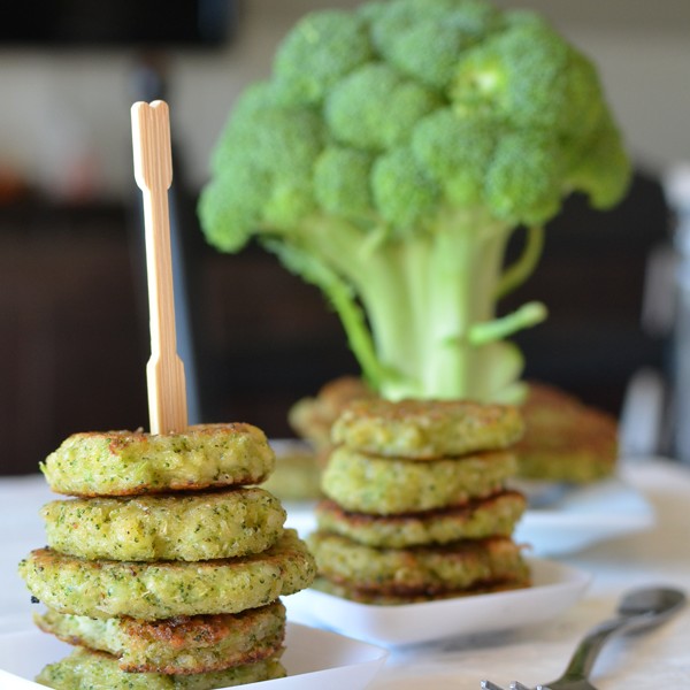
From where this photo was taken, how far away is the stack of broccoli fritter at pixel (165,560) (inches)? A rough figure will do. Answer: 14 inches
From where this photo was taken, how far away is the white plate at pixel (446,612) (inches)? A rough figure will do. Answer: 16 inches
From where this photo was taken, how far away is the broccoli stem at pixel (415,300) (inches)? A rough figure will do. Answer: 22 inches
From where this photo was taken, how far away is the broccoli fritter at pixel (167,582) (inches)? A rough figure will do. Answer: 13 inches
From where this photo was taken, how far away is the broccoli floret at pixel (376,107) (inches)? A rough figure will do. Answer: 20 inches
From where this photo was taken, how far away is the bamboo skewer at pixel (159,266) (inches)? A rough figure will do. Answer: 14 inches
